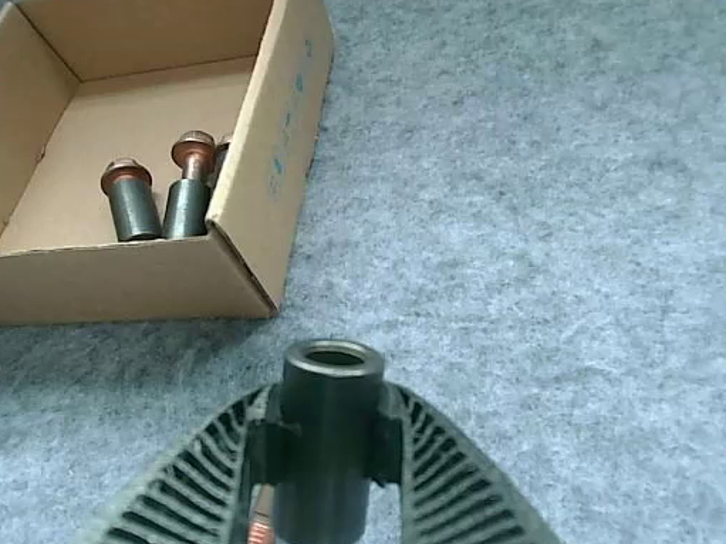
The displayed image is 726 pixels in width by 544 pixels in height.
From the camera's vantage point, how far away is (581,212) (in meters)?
0.220

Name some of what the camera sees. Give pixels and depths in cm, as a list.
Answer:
- upright sleeve [326,485]: 11.1 cm
- cardboard box [66,284]: 22.5 cm

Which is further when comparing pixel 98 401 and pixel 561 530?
pixel 98 401

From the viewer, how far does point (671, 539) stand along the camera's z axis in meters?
0.159

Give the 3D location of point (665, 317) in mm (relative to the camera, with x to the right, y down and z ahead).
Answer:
(90, 14, 191)

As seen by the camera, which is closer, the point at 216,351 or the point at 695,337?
the point at 695,337

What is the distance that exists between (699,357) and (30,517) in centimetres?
21.4

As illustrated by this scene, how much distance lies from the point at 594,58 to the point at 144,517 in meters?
0.244

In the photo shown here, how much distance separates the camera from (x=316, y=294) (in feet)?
0.756

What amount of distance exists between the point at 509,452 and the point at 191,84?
0.237 m

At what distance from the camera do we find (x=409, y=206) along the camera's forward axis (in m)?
0.242

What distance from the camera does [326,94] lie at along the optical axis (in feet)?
0.957

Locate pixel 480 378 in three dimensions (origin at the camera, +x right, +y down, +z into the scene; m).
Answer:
(0.036, 0.033, 0.196)

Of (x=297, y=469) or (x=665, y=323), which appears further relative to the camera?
(x=665, y=323)

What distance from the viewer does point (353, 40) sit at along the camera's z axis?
30.9 centimetres

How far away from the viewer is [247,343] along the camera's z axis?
0.227m

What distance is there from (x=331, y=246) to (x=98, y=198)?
0.120 meters

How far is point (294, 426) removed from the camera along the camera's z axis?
0.362 ft
